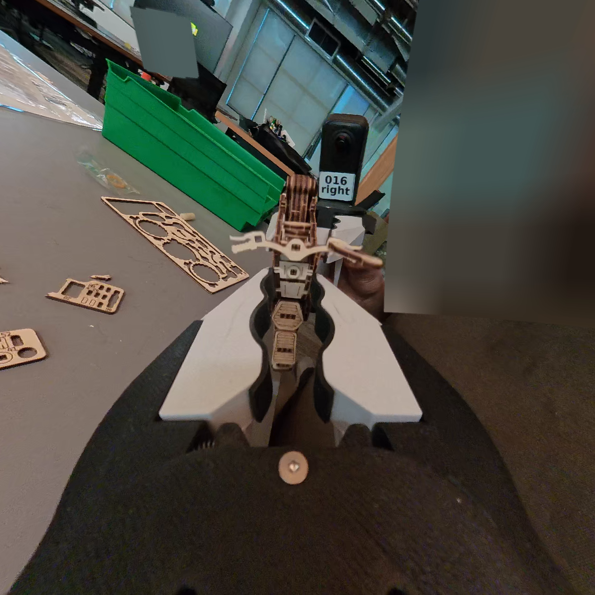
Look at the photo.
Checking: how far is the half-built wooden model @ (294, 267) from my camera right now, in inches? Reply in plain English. The camera is separated from the half-built wooden model @ (294, 267) by 5.2 inches.
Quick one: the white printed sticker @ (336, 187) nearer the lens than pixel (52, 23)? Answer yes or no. yes
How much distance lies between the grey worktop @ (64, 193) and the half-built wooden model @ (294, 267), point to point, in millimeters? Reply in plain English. A straight line from the grey worktop @ (64, 193) to the half-built wooden model @ (294, 267) would be 276 millimeters long.
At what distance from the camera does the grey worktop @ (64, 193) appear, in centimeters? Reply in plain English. From where the picture was taken, the grey worktop @ (64, 193) is about 25.2 centimeters away.
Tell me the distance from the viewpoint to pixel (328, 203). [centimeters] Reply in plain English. From where the picture was taken, pixel (328, 203) is about 27.8 centimeters away.
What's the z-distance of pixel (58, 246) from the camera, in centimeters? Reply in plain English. The distance between the lens and pixel (58, 246) is 20.0 centimeters.
